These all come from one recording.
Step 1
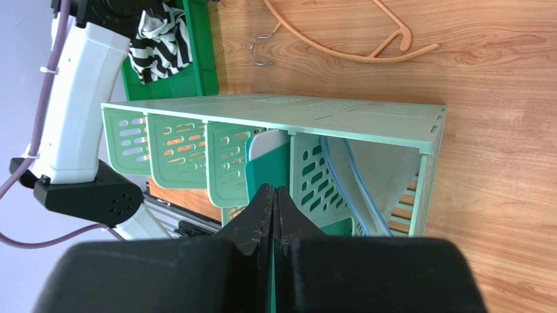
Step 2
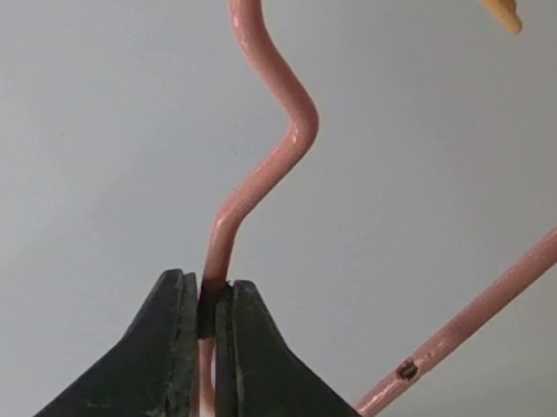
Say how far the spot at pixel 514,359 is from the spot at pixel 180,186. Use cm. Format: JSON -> {"estimate_cm": 29.1}
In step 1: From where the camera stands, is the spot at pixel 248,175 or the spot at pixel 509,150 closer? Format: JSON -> {"estimate": "spot at pixel 248,175"}
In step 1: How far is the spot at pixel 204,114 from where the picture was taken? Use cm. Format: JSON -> {"estimate_cm": 23.0}
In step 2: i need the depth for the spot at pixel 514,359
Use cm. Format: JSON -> {"estimate_cm": 63.0}
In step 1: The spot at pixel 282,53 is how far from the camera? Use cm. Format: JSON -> {"estimate_cm": 47.9}
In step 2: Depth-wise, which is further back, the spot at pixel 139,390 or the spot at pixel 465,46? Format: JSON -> {"estimate": "spot at pixel 465,46"}
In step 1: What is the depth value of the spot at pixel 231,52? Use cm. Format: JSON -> {"estimate_cm": 53.7}
